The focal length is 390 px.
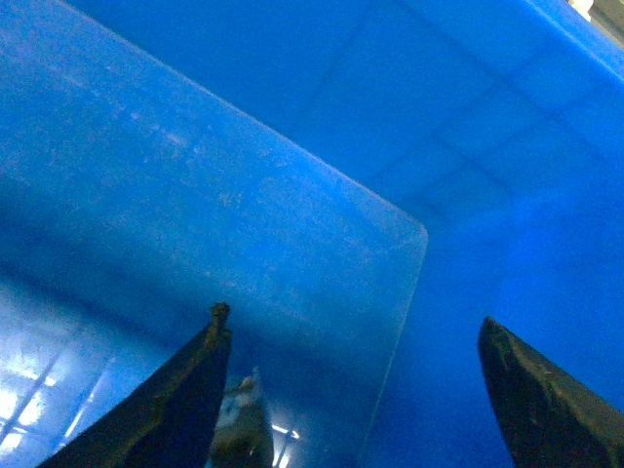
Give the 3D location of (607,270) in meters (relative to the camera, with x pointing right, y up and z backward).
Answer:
(0.116, -0.011, -0.156)

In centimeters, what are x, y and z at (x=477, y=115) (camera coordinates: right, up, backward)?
(7.6, 6.1, -18.4)

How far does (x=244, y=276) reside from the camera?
0.769ft

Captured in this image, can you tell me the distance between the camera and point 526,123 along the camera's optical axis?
0.583 ft

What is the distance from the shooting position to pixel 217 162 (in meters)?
0.242

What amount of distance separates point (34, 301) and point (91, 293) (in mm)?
25

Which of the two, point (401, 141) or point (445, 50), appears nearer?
point (445, 50)

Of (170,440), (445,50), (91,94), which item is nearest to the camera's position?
(170,440)

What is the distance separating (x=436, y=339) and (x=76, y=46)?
0.269 metres

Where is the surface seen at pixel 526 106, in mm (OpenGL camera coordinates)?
(91, 60, -170)

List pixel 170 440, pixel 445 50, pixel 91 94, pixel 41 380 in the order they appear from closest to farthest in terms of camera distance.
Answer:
pixel 170 440 < pixel 445 50 < pixel 41 380 < pixel 91 94

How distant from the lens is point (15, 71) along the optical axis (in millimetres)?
212

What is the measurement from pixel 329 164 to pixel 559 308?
160 mm

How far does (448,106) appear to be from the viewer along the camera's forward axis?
185 millimetres

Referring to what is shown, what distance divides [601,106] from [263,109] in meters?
0.173

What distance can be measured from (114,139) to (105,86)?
3.3cm

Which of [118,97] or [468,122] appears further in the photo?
[118,97]

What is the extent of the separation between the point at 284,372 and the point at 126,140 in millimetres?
163

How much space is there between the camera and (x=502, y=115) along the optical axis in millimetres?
179

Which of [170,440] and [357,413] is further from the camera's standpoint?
[357,413]

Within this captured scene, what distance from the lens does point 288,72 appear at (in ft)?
0.678

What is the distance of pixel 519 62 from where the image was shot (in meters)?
0.154

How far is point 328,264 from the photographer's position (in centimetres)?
25.5
